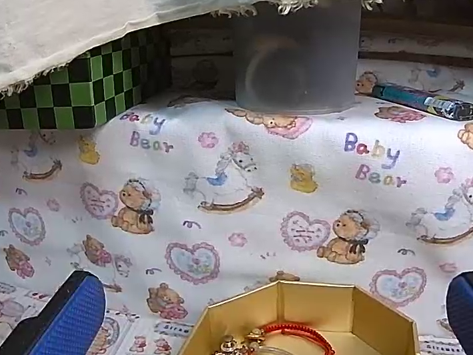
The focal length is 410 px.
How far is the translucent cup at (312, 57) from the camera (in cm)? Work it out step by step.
Actual span: about 7.6 cm
Edges: (233, 59), (356, 56)
Apparent span = sqrt((356 - 233)^2 + (59 - 56)^2) = 123 px
Depth = focal length * actual span / apparent span = 410 * 7.6 / 123 = 25.3 cm
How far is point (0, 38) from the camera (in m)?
0.148
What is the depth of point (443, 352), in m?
0.232
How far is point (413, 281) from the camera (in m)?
0.245
